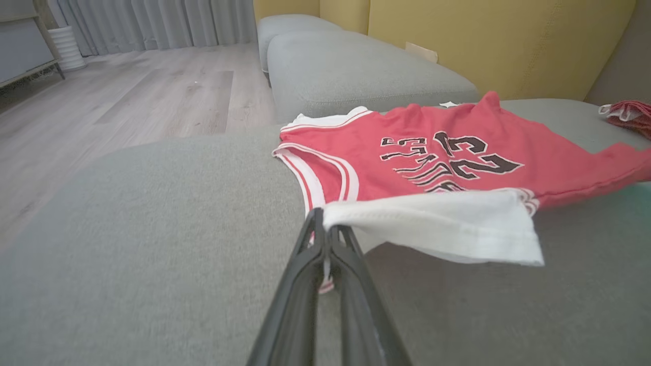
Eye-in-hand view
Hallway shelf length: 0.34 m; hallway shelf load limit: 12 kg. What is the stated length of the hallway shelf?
The stated length of the hallway shelf is 0.34 m.

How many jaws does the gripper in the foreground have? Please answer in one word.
Two

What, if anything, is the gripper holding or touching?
The gripper is holding the white edge of a red sleeveless jersey.

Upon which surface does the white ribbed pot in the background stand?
The white ribbed pot stands on the pale plank floor.

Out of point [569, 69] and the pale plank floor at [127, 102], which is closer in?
point [569, 69]

